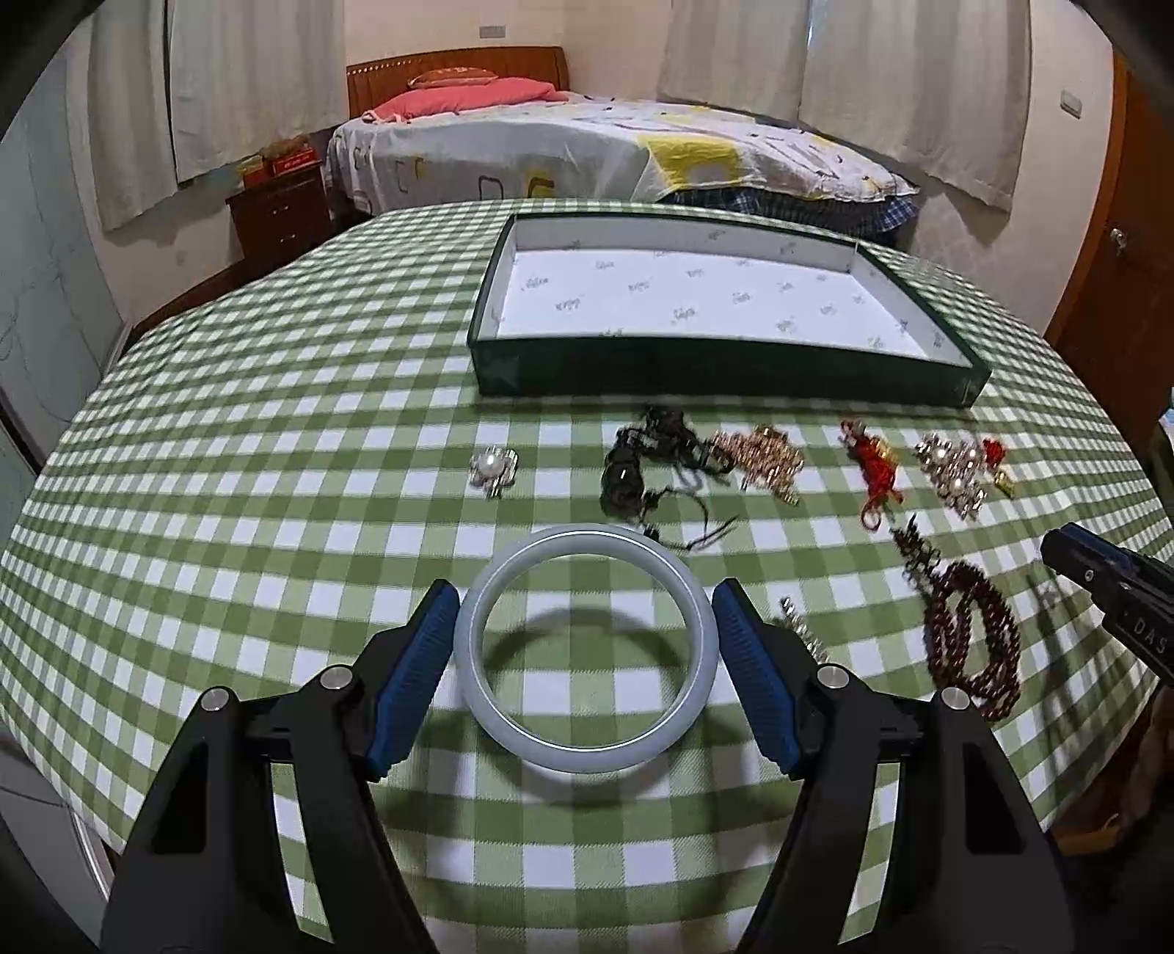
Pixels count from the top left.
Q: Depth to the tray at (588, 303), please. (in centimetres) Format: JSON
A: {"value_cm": 28.4}
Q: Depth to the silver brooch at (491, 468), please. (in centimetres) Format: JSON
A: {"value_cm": 18.5}
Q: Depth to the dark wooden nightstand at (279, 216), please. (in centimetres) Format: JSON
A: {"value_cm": 140.2}
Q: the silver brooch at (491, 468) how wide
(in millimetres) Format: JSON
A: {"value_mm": 20}
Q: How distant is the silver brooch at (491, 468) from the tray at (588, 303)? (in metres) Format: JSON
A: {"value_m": 0.154}
